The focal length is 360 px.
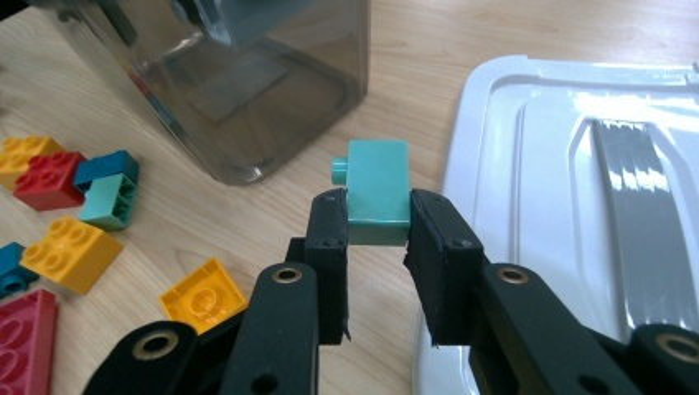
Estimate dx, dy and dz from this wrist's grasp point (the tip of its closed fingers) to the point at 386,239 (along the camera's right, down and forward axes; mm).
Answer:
(2, 4, -10)

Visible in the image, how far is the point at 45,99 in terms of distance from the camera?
1.015 feet

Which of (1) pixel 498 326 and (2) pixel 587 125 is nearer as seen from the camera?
(1) pixel 498 326

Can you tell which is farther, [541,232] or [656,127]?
[656,127]

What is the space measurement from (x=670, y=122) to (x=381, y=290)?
0.187 metres

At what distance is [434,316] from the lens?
7.8 cm

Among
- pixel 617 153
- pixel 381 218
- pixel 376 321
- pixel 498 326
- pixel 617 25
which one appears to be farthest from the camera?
pixel 617 25

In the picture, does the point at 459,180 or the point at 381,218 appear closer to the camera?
the point at 381,218

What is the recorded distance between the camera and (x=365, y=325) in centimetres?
16.1

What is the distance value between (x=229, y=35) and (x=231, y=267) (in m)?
0.117

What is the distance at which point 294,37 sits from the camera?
0.546 ft

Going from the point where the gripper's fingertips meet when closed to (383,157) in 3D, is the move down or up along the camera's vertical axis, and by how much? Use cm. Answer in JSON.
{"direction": "up", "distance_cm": 2.2}

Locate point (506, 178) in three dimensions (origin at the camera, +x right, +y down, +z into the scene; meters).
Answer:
(0.085, -0.011, 0.191)

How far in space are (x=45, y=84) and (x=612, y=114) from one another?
1.477 ft

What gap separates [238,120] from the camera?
0.569 feet

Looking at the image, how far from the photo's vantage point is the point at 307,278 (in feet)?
0.228

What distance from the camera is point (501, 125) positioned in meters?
0.212

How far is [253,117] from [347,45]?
0.223 feet

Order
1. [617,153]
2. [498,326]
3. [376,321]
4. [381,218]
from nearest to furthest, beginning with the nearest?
[498,326]
[381,218]
[376,321]
[617,153]

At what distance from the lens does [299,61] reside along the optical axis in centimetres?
17.8

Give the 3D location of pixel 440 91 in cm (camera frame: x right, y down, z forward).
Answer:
(6.4, -7.4, 24.5)

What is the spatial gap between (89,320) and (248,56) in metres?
0.154

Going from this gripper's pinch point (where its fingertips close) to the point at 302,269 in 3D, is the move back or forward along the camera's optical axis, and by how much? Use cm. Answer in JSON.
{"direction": "back", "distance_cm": 4.0}

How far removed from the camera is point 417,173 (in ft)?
0.677

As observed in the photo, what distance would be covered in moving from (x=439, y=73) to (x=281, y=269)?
0.227 meters

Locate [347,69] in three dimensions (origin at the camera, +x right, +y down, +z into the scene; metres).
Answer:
(0.000, -0.076, 0.211)

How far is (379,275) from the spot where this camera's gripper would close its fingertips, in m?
0.068
